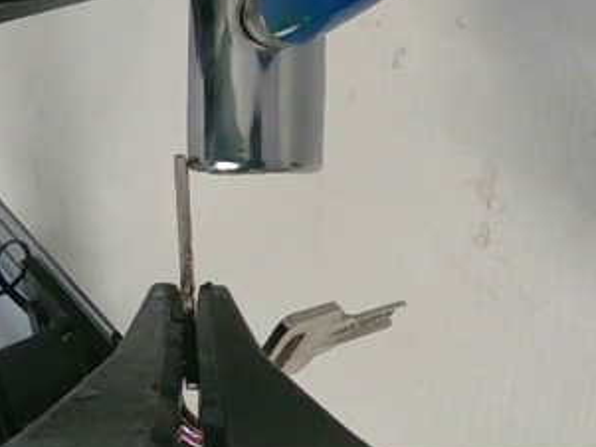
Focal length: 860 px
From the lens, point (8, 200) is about 60 cm away.
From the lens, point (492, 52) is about 21 cm away.
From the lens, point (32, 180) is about 54 cm away.
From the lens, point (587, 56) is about 19 cm away.
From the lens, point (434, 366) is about 26 cm away.
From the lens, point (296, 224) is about 30 cm away.
